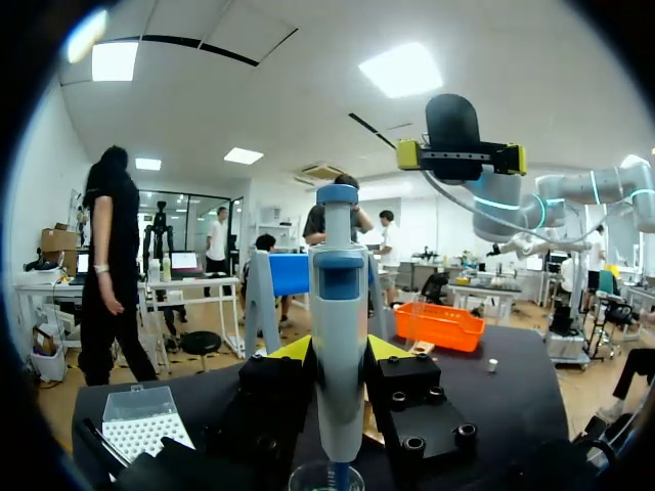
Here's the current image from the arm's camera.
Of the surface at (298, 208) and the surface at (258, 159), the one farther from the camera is the surface at (298, 208).
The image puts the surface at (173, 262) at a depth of 1.52 m.
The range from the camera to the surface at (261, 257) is 0.32 m.
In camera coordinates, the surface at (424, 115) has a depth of 2.04 m.
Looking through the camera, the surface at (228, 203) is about 5.41 m away.
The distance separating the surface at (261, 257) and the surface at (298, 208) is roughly 5.43 m.
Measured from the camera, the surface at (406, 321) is 0.64 m away.
